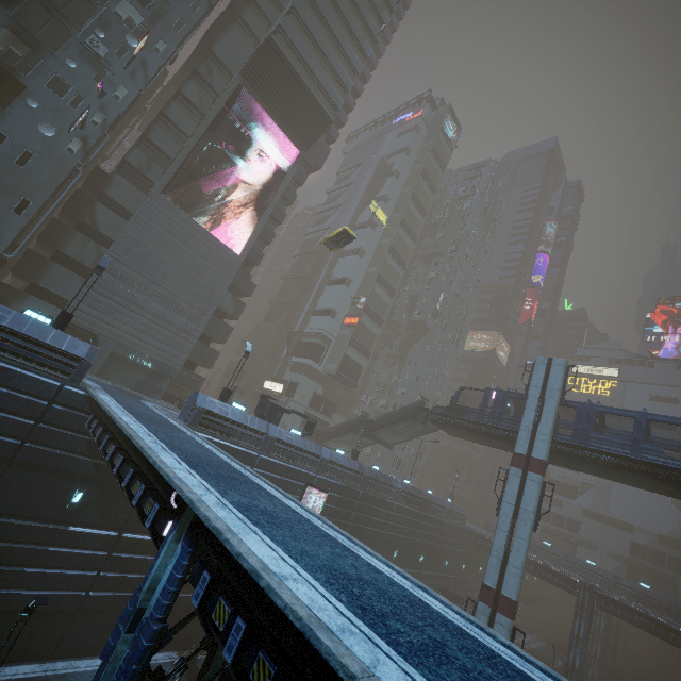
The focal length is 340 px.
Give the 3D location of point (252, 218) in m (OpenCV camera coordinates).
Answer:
(-12.03, -16.69, 46.66)

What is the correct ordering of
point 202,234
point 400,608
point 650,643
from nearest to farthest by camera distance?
1. point 400,608
2. point 202,234
3. point 650,643

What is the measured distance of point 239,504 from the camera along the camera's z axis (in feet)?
26.0

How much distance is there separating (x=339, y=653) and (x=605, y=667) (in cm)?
8164

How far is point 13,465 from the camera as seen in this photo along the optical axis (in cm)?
1518

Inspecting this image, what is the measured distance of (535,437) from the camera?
82.1 ft

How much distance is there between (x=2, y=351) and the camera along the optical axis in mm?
15047

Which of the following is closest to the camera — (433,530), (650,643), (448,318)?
(433,530)

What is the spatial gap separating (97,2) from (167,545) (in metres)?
38.3

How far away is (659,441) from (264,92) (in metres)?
45.7

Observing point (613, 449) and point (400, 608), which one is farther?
point (613, 449)

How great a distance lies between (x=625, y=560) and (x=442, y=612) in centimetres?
8727

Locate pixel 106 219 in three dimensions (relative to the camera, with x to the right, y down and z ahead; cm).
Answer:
(-1955, -1011, 2850)

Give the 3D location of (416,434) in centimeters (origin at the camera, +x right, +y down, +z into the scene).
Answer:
(837, 1036, 3747)

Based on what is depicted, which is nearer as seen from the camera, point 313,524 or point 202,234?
point 313,524

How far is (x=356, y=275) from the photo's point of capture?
5688 centimetres

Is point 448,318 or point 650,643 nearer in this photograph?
point 448,318

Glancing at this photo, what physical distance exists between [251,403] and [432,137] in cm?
5999

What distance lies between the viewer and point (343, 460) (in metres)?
30.2

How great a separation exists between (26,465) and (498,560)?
90.3ft

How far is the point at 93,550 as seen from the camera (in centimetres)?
1728

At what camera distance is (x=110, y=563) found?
17.7 metres

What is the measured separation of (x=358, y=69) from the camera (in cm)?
3894
